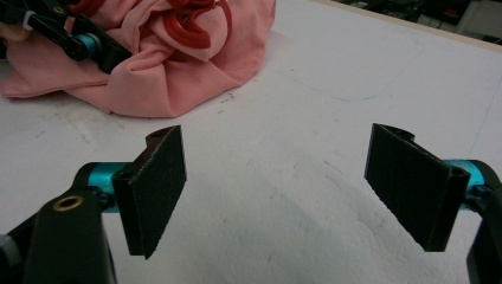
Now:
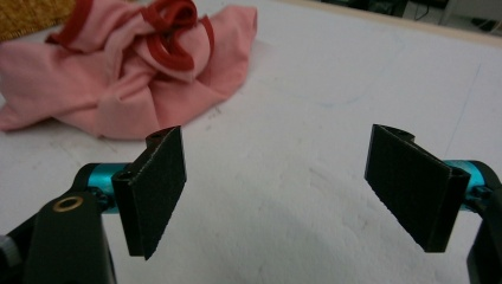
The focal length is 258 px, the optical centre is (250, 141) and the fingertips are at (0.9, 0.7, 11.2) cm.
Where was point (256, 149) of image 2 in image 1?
[269, 137]
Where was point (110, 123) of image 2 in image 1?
[120, 99]
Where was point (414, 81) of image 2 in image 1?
[435, 83]
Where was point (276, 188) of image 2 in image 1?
[289, 178]
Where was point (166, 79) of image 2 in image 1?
[181, 60]
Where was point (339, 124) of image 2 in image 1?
[356, 119]
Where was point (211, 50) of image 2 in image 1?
[228, 33]
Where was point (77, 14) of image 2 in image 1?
out of view
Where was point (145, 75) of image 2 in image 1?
[159, 52]
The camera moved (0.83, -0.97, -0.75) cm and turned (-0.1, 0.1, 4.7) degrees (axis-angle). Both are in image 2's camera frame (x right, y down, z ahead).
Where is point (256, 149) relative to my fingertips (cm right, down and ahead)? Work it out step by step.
In image 1: (269, 137)
Lens distortion: small
Corrected for the turn = (269, 137) rotated by (0.1, -0.1, -4.7) degrees = (268, 135)
Shift in y = 135 - 149 = -14 px
Pixels from centre = 135 - 141 = -6 px
Depth = (focal length * move down - pixels from centre * move ahead) / shift = (258 * (-0.97) - (-6) * (-0.75)) / (-14) = (-250.26 - 4.5) / (-14) = -254.76 / (-14) = 18.2 cm
Right of the camera = (x - centre x) * depth / focal length = (256 - 250) * 18.2 / 258 = 0.4 cm
Down from the camera = (y - centre y) * depth / focal length = (149 - 141) * 18.2 / 258 = 0.6 cm
From the fingertips = (right, down, depth) - fingertips = (0.4, 0.6, 18.2) - (0.9, 0.7, 11.2) = (-0.5, -0.1, 7.0) cm
Between the fingers? no
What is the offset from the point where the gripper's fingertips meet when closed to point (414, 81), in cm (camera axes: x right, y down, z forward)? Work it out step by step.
In image 1: (435, 83)
Lens distortion: small
Corrected for the turn = (435, 83) rotated by (0.1, -0.1, -4.7) degrees = (429, 68)
Shift in x = 429 - 414 = 15 px
Pixels from centre = 429 - 250 = 179 px
Depth = (focal length * move right - pixels from centre * move ahead) / shift = (258 * 0.83 - 179 * (-0.75)) / 15 = (214.14 - (-134.25)) / 15 = 348.39 / 15 = 23.2 cm
Right of the camera ≈ 14.9 cm
Down from the camera ≈ -5.5 cm
From the fingertips = (right, down, depth) - fingertips = (14.9, -5.5, 23.2) - (0.9, 0.7, 11.2) = (14.0, -6.2, 12.0) cm
Between the fingers? no
